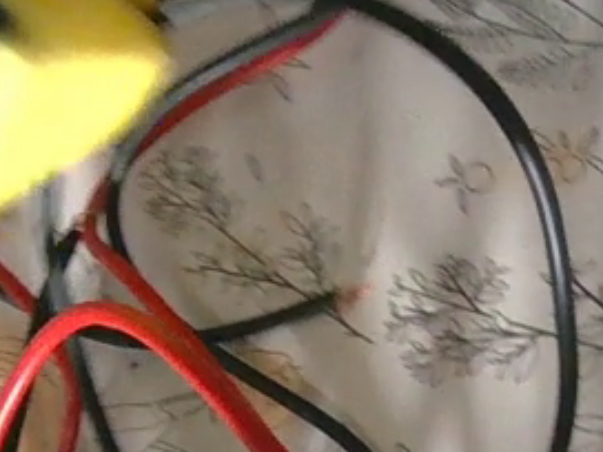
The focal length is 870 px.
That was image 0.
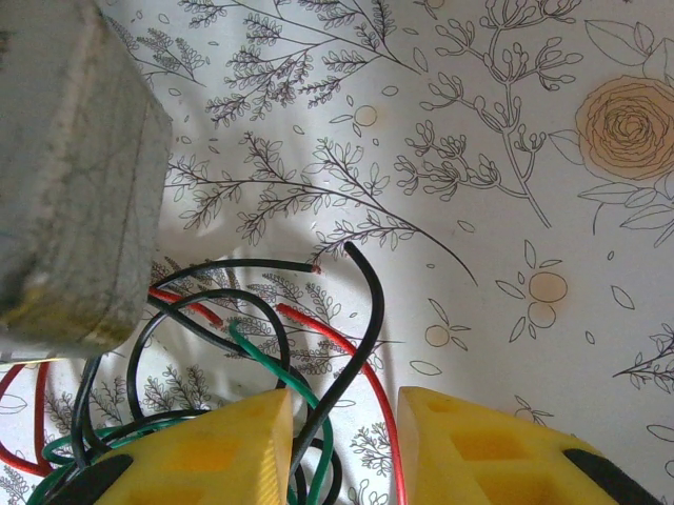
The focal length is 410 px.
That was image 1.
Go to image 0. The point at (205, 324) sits 16.9 cm from the camera.
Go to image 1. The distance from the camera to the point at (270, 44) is 17.5 cm.
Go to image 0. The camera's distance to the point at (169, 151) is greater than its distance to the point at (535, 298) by 3.0 cm.
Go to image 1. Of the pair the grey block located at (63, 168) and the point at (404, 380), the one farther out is the point at (404, 380).
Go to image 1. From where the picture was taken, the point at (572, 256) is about 14.4 cm away.
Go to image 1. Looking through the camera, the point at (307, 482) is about 15.0 cm away.
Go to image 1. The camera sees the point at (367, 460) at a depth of 14.9 cm.
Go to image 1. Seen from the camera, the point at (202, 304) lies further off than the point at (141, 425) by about 2.2 cm.
